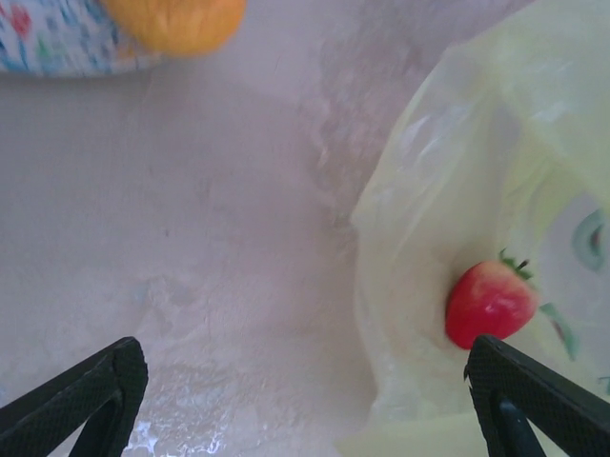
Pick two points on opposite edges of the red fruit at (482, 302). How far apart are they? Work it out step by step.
Real size: about 6.7 cm
Endpoints: (446, 315), (531, 286)
Apparent size = sqrt((531 - 446)^2 + (315 - 286)^2) = 90 px
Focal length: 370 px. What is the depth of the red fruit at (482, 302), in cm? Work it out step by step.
Distance = focal length * real size / apparent size = 370 * 6.7 / 90 = 27.5 cm
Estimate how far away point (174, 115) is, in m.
0.19
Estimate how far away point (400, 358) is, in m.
0.27
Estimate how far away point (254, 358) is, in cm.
20.2
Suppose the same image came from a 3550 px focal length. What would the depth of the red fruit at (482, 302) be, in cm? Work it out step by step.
Distance = focal length * real size / apparent size = 3550 * 6.7 / 90 = 264.3 cm
